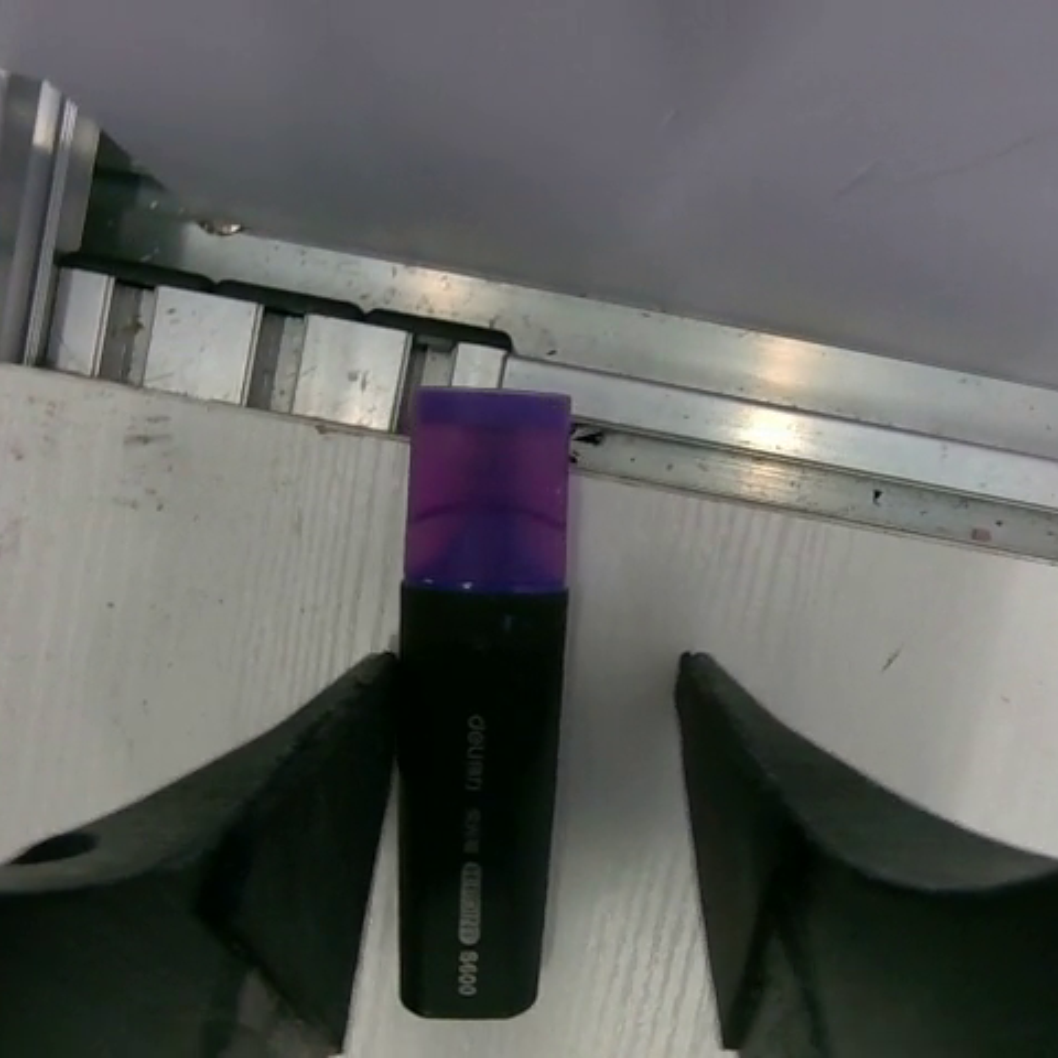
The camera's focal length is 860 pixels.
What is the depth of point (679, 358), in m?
0.186
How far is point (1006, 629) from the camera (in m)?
0.151
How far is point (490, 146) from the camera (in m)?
0.133
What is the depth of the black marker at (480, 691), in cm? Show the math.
Actual size ≈ 10.1 cm
Edges: (470, 1016), (491, 390)
Size in pixels = sqrt((491 - 470)^2 + (1016 - 390)^2) = 626 px
Distance = focal length * actual size / size in pixels = 860 * 10.1 / 626 = 13.9 cm
